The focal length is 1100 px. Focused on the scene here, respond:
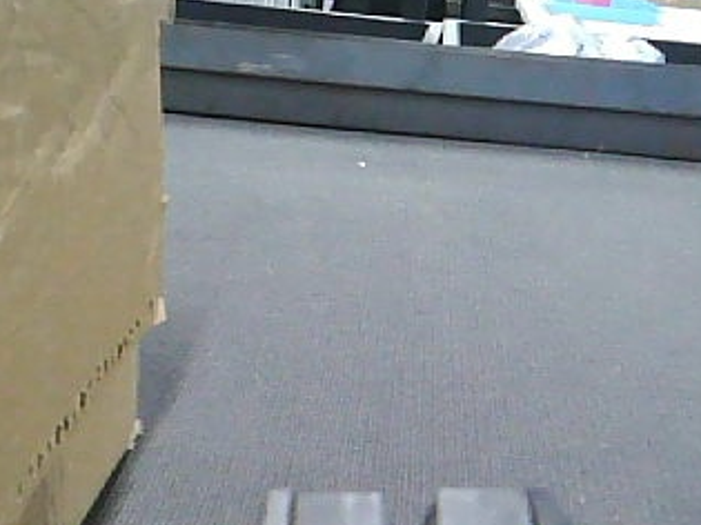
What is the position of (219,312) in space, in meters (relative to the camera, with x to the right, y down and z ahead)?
(-0.072, 0.028, 0.612)

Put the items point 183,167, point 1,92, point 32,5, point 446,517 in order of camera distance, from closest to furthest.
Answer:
point 446,517
point 1,92
point 32,5
point 183,167

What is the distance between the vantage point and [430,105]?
1140 mm

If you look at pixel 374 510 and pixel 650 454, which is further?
pixel 650 454

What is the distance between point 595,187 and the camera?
34.32 inches

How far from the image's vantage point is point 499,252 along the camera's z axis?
0.713m

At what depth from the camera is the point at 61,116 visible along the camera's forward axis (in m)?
0.302

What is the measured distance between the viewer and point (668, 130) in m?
1.096

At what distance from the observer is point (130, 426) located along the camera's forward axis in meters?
0.441

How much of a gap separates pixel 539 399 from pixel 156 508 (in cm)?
20.1

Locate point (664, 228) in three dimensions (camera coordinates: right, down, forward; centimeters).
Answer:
(22.5, -2.5, 78.4)

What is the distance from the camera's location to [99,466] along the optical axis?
1.321 feet

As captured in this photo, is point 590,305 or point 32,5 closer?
point 32,5

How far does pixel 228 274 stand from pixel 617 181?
1.224 feet

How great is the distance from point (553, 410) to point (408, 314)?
0.407ft

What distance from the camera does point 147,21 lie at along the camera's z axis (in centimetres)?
48.8

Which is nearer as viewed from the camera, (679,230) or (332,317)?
(332,317)

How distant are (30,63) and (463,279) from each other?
1.352 ft

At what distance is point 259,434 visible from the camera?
1.525ft

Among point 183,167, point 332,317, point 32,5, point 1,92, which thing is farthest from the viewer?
point 183,167

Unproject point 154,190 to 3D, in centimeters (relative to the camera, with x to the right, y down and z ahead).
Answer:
(-9.8, -3.6, 56.0)

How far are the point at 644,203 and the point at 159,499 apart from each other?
537mm

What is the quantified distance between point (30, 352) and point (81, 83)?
0.331 feet
